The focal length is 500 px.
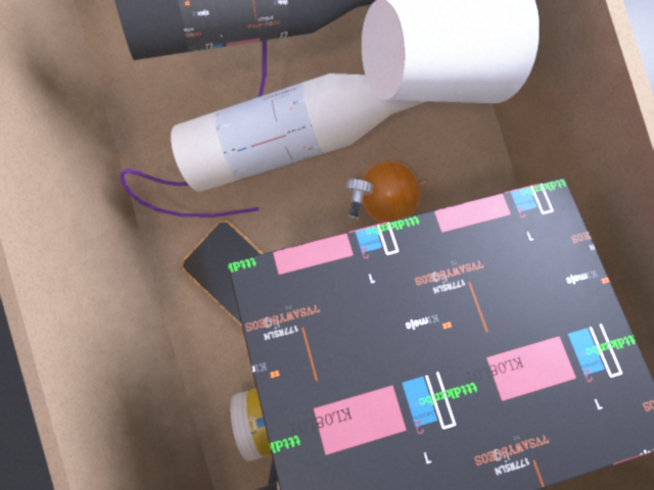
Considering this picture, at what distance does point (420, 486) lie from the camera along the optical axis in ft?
0.876

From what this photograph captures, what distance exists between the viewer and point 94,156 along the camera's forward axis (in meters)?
0.463

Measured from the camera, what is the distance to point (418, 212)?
509mm

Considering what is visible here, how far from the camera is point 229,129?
0.402 metres

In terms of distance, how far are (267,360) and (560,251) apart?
0.188 meters

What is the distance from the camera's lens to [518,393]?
0.928 feet

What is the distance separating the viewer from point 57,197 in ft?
1.243

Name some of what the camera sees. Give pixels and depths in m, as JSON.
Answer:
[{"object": "bottle", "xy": [278, 129], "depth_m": 0.397}, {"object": "cup", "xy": [449, 49], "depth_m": 0.303}, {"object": "bolt", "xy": [358, 194], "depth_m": 0.447}]

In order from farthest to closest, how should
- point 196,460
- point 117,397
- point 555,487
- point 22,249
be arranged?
point 196,460 > point 555,487 > point 117,397 > point 22,249

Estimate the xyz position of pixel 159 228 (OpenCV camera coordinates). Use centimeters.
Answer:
(-17.2, -1.7, 51.8)

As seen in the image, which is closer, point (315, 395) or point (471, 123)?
point (315, 395)

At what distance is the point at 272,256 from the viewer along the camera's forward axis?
0.980 ft

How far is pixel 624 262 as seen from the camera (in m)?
0.354

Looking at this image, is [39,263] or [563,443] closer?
[563,443]

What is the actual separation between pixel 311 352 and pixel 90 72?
401 mm

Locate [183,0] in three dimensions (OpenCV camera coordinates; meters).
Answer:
(-0.097, -0.166, 0.342)

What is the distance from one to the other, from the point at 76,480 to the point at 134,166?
31.4 cm

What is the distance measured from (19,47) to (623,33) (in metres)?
0.421
